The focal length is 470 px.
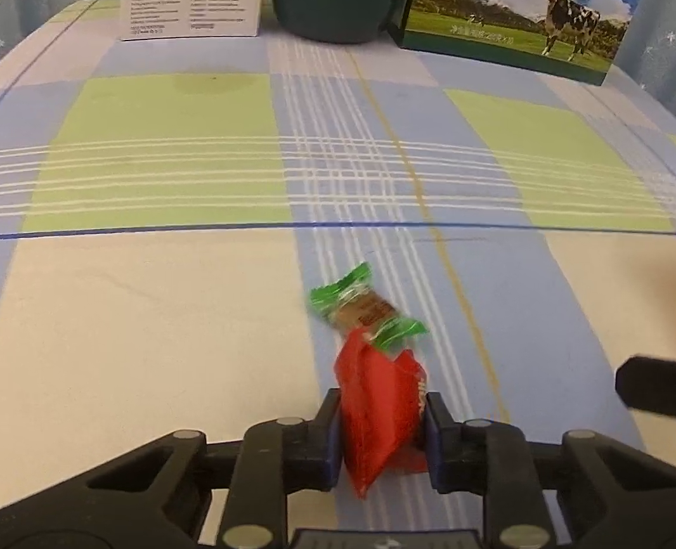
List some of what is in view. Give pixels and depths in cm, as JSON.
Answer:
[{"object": "tabletop", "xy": [144, 329], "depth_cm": 18.7}, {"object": "green-wrapped candy", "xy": [364, 307], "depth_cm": 19.5}, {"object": "red snack packet", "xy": [380, 412], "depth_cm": 12.2}]

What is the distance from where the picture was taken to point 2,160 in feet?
0.80

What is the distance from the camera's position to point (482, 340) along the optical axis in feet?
0.69

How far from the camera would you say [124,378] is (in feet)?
0.56

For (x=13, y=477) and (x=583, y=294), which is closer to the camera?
(x=13, y=477)

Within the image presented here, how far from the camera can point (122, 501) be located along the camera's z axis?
65mm

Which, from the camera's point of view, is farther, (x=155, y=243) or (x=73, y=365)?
(x=155, y=243)

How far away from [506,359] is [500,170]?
0.15 m

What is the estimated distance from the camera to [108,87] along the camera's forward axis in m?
0.31

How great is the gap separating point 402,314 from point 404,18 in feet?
1.15

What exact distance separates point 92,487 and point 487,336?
0.593ft

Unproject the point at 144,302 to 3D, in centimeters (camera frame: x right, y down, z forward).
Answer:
(-8.5, 1.1, 19.6)

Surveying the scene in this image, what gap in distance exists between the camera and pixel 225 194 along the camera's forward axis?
0.25 meters

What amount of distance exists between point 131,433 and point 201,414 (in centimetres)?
2.8

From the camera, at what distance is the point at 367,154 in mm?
291

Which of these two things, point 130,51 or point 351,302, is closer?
point 351,302

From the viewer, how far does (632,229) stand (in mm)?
293

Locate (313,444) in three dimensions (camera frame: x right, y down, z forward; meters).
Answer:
(-0.006, 0.037, 0.099)
